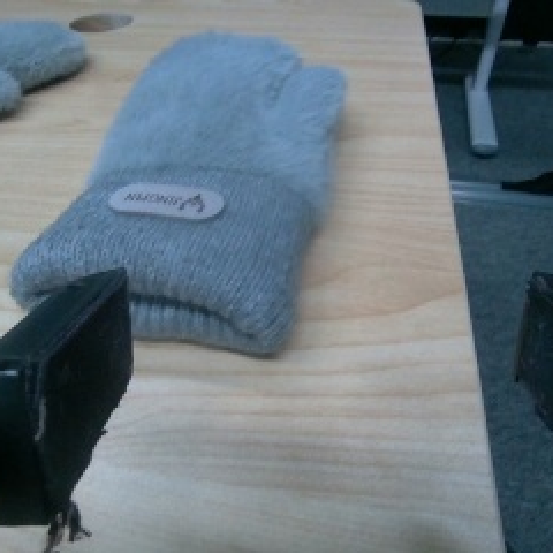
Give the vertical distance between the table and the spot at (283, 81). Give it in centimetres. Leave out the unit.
2.6
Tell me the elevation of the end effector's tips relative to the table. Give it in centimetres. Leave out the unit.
4.2
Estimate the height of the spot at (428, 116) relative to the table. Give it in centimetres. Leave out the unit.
0.0
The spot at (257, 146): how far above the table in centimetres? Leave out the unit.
2.7
